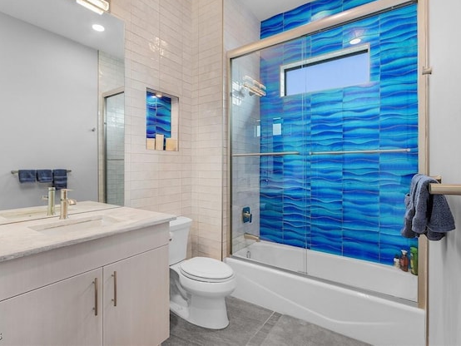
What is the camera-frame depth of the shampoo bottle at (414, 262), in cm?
192.6
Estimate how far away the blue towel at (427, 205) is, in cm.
64.8
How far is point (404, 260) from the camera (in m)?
2.092
